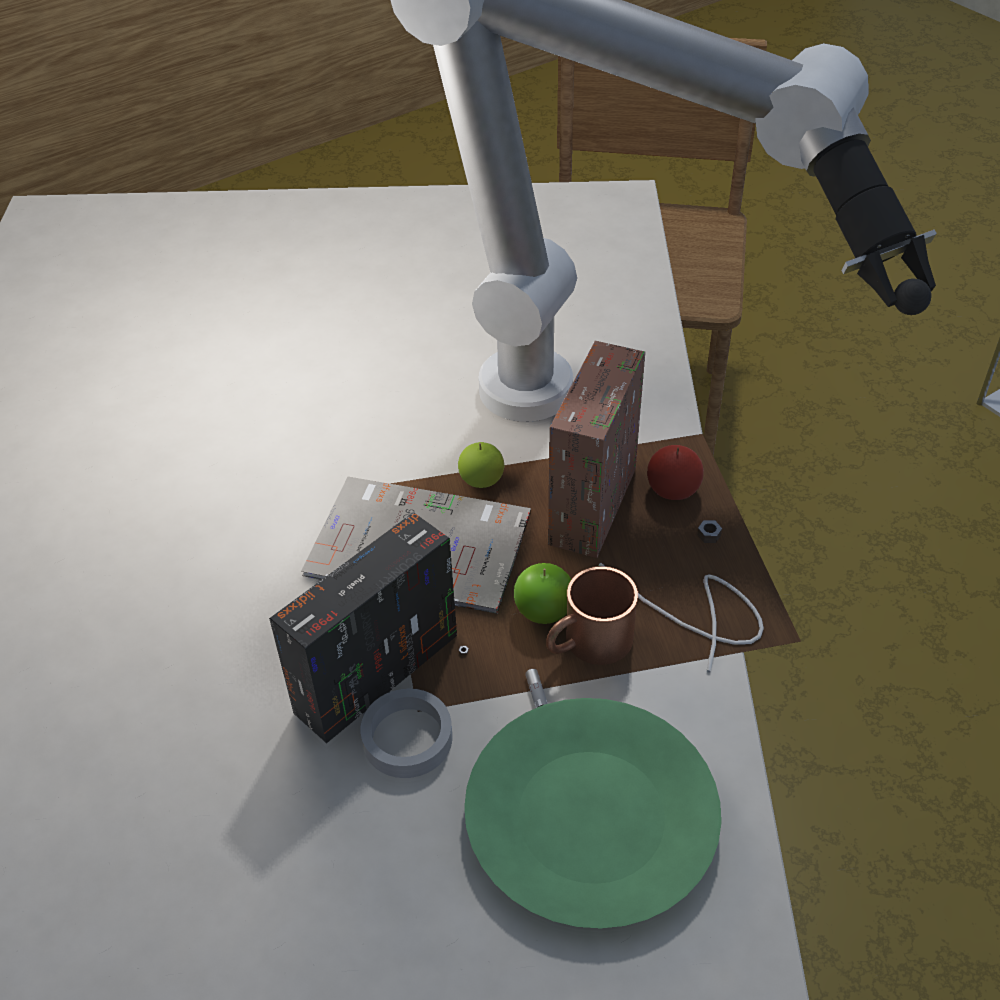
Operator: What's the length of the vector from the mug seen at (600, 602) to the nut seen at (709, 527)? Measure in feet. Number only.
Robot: 0.6
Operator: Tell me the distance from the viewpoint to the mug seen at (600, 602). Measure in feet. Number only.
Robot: 4.6
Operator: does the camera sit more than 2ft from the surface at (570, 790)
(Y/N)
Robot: Y
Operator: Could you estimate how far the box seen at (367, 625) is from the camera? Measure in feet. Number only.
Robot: 4.1
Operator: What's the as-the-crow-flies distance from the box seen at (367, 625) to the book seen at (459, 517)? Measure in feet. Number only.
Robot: 1.0
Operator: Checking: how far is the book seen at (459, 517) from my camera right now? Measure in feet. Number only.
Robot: 5.0
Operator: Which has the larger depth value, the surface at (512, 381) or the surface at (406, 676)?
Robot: surface at (512, 381)
